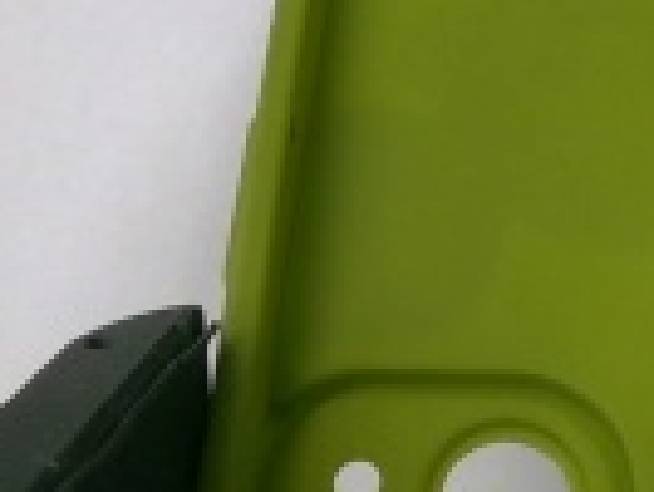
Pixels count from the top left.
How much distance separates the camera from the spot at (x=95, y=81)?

0.264 metres

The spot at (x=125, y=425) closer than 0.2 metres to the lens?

yes

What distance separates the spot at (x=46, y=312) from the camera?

0.248 metres

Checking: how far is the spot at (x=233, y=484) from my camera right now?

0.088 metres

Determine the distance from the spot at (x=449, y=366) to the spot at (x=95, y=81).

0.189 metres

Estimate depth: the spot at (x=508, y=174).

0.102 metres

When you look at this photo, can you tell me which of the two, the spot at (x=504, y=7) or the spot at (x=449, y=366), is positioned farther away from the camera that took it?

the spot at (x=504, y=7)

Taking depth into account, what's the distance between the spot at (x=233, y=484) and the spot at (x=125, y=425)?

0.014 metres

